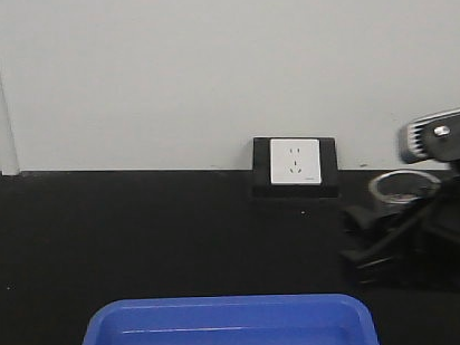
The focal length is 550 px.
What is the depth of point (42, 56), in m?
0.922
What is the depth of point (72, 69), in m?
0.928
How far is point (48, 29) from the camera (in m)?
0.901
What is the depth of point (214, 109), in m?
0.959
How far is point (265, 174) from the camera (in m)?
0.935
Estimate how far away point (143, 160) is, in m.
0.996
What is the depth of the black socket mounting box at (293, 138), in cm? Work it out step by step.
True size ≈ 14.5 cm
Edge pixels: (252, 139), (334, 136)
Apparent size = √((334 − 252)² + (139 − 136)²) = 82 px
Depth = focal length × true size / apparent size = 550 × 14.5 / 82 = 97.3 cm
